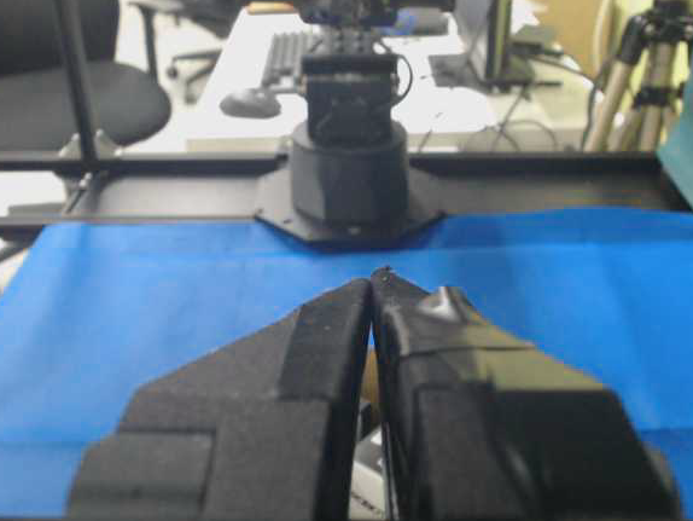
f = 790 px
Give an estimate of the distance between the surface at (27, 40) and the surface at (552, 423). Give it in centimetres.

Looks like 230.8 centimetres.

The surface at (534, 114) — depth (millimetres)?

The surface at (534, 114) sits about 1488 millimetres away.

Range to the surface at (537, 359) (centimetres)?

It's about 10.5 centimetres away.

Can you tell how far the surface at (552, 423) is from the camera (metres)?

That's 0.082 metres.

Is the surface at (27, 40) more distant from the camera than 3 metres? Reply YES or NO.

NO

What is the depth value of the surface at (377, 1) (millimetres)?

Estimated at 663 millimetres.

